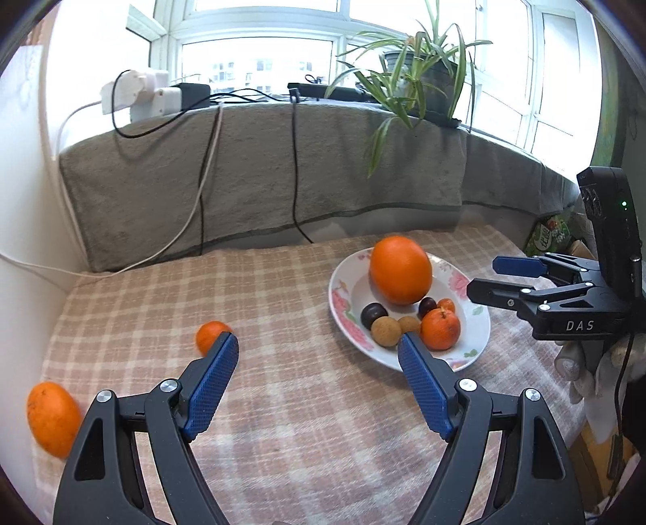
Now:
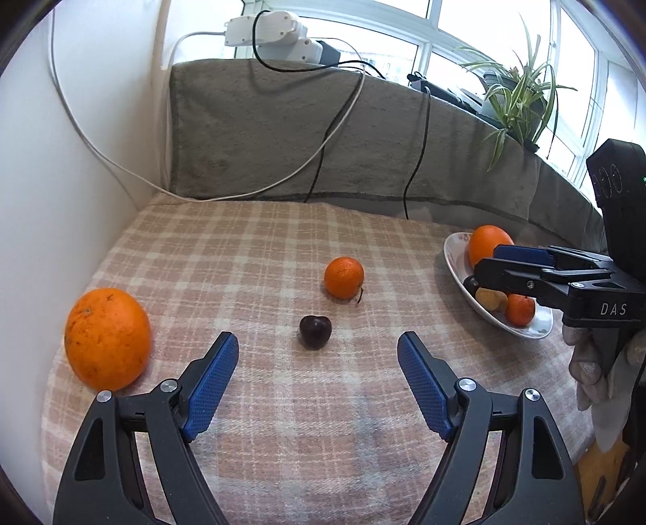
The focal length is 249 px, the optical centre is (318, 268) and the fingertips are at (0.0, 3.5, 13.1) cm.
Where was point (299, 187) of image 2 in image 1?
[193, 239]
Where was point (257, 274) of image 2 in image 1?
[150, 346]
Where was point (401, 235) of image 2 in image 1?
[296, 268]
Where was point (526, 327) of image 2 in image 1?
[449, 351]
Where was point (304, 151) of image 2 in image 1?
[185, 205]
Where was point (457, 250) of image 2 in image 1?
[355, 274]
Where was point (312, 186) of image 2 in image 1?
[202, 237]
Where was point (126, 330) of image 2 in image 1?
[58, 416]
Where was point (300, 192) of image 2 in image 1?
[196, 244]
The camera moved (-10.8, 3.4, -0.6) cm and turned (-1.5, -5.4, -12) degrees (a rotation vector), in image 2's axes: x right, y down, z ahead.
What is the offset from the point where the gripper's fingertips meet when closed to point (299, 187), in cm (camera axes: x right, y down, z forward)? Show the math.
Match in image 1: (193, 239)
Lens distortion: too large to triangulate
Estimated depth: about 34.2 cm
Right of the camera: about -2.8 cm
Down from the camera: about -11.7 cm
Offset = (right, down, depth) - fingertips = (-2.8, -11.7, 34.2) - (0.0, 3.5, 13.1) = (-2.8, -15.2, 21.1) cm
Between the fingers? no
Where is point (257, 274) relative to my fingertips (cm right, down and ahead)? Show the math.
Match in image 1: (150, 346)
Lens distortion: too large to triangulate
Estimated depth: about 22.5 cm
Right of the camera: about -5.7 cm
Down from the camera: about 0.5 cm
Offset = (right, down, depth) - fingertips = (-5.7, 0.5, 22.5) - (0.0, 3.5, 13.1) = (-5.7, -3.0, 9.4) cm
Between the fingers? no
